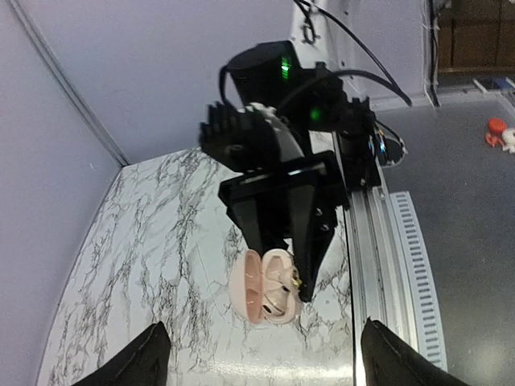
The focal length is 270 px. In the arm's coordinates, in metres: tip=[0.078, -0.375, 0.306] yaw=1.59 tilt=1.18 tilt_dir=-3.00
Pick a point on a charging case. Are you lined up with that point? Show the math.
Charging case: at (263, 285)
Where the gripper would land if it went straight down: (332, 378)
Gap right in the image ≈ -0.017 m
Gap up in the image ≈ 0.047 m
Image right, in the arm's axes = (cos(yaw), sin(yaw)) = (cos(1.59), sin(1.59)) = (-0.019, 1.000)
Image up, in the arm's axes = (-sin(yaw), cos(yaw)) = (-1.000, -0.019)
Move = gap right * image right + gap up * image up = -0.017 * (-0.019, 1.000) + 0.047 * (-1.000, -0.019) = (-0.047, -0.018) m
New position = tip + move = (0.078, -0.375) + (-0.047, -0.018) = (0.031, -0.393) m
Length of the move = sqrt((-0.047)^2 + (-0.018)^2) = 0.050 m
Lined up (within 0.02 m)? 0.050 >= 0.02, so no
